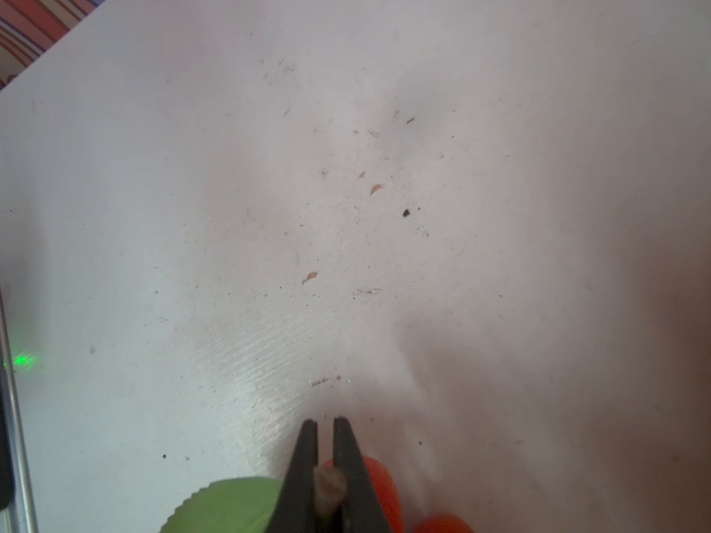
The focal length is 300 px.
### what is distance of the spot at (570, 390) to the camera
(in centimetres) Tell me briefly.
Its depth is about 15.0 cm.

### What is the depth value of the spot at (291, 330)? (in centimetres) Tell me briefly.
I'd estimate 17.6 cm.

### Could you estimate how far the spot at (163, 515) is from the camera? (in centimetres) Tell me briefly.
16.7 cm, roughly.

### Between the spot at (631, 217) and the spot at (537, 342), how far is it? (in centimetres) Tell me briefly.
~7.5 cm

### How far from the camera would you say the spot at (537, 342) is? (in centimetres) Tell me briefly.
The camera is 15.6 cm from the spot at (537, 342).

